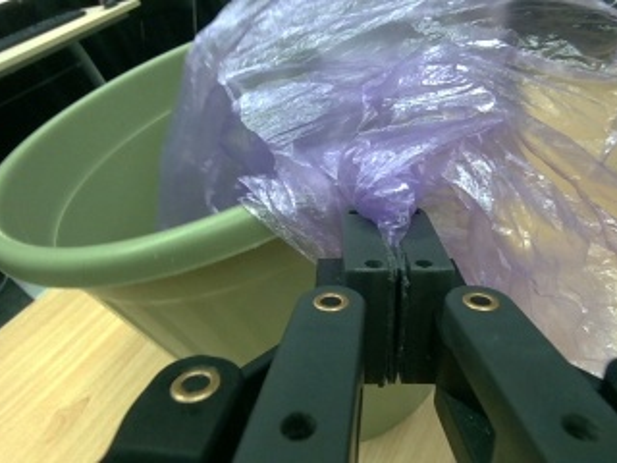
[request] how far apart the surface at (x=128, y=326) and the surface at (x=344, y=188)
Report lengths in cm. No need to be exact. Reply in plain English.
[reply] The vector from the surface at (x=128, y=326) to the surface at (x=344, y=188) has a length of 36 centimetres.
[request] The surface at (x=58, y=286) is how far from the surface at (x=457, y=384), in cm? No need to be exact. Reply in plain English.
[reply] From the surface at (x=457, y=384) to the surface at (x=58, y=286) it is 12 centimetres.
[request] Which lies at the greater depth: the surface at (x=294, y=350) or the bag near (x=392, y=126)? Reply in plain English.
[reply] Comparing the surface at (x=294, y=350) with the bag near (x=392, y=126), the object at greater depth is the bag near (x=392, y=126).
